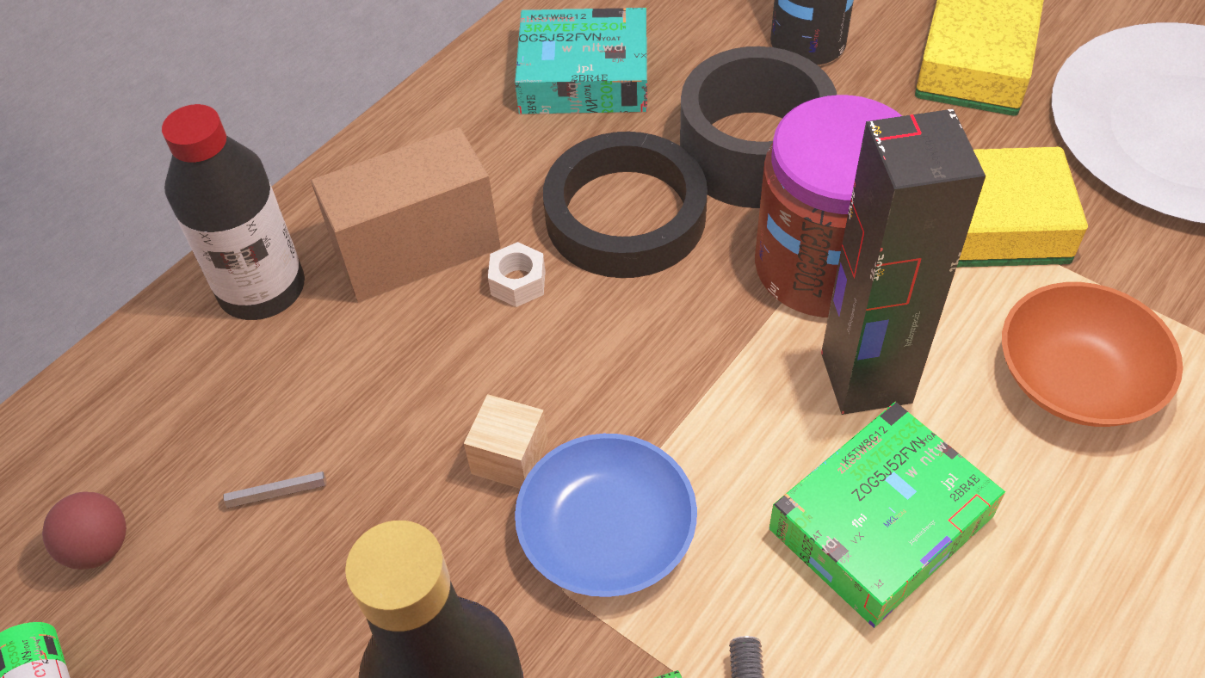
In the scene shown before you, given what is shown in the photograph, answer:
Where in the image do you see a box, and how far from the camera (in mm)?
(899, 255), 553 mm

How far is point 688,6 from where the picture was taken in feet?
2.867

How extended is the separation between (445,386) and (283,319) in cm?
11.4

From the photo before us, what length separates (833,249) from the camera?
0.647 metres

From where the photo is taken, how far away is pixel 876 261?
1.823 ft

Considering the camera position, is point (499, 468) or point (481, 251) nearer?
point (499, 468)

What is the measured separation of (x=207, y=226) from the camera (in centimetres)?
64.9

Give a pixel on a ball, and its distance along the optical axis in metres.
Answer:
[83,530], 0.599 metres

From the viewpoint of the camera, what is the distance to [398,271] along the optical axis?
71.8cm

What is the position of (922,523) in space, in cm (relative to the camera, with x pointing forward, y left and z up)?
(59.1, -15.9, -9.2)

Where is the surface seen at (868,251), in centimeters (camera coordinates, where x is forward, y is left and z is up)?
(56.5, -12.6, 4.1)

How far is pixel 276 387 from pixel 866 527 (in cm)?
34.0

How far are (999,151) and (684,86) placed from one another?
0.198 metres

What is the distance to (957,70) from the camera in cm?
78.0

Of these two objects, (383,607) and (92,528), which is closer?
(383,607)

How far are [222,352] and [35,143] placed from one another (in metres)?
1.677

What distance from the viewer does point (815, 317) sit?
70.4 centimetres

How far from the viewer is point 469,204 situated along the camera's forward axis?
2.302 feet

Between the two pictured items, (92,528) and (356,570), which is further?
(92,528)
